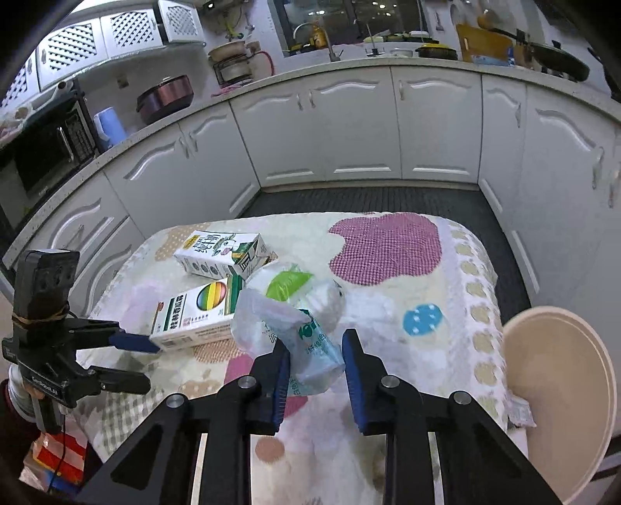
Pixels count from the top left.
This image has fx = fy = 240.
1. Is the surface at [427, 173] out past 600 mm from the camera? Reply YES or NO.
YES.
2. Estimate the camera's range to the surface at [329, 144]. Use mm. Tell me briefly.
1188 mm, roughly.
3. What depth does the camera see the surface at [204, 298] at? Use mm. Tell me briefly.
About 207 mm.
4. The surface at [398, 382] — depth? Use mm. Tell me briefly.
Somewhere near 76 mm.
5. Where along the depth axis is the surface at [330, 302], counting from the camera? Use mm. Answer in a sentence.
The camera is 199 mm from the surface at [330, 302].
